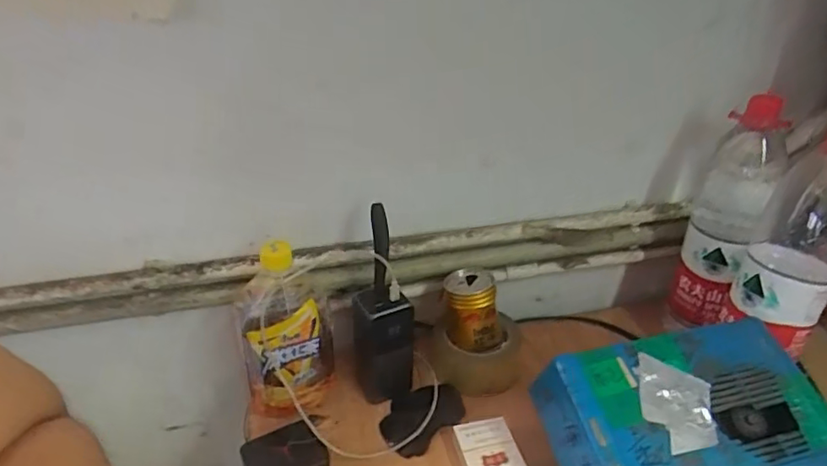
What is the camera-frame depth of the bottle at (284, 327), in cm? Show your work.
Edge pixels: (275, 239), (306, 408)
Actual size across the line of sight ≈ 18.3 cm
Apparent size = √((306 − 275)² + (408 − 239)²) = 172 px
Focal length ≈ 580 px
Depth = focal length × actual size / apparent size = 580 × 18.3 / 172 = 61.7 cm
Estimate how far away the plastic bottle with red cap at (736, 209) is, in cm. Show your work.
Edge pixels: (779, 95), (670, 326)
Actual size across the line of sight ≈ 29.6 cm
Apparent size = √((779 − 670)² + (326 − 95)²) = 255 px
Depth = focal length × actual size / apparent size = 580 × 29.6 / 255 = 67.3 cm
